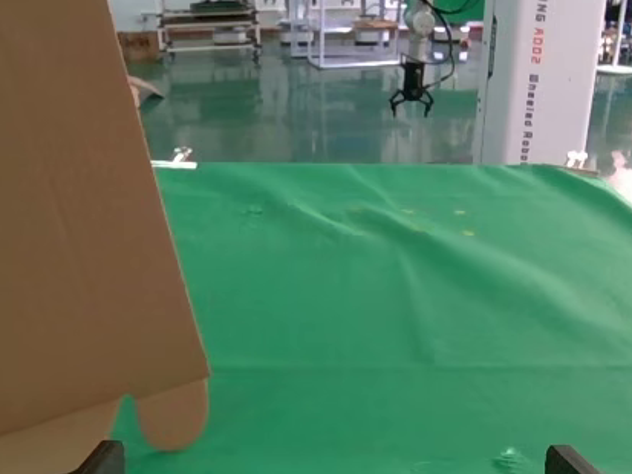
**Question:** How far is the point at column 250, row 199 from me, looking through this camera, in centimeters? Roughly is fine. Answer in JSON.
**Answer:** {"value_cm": 73}

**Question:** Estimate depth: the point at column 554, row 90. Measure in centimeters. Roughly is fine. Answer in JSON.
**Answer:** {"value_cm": 182}

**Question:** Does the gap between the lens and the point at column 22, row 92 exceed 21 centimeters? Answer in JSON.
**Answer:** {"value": true}

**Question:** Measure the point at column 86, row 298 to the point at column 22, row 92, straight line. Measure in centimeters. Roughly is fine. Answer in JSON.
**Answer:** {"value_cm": 11}

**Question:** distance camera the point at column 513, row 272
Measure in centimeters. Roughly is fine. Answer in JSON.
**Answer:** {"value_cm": 55}

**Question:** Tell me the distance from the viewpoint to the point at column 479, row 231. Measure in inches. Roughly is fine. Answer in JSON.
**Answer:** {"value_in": 25}

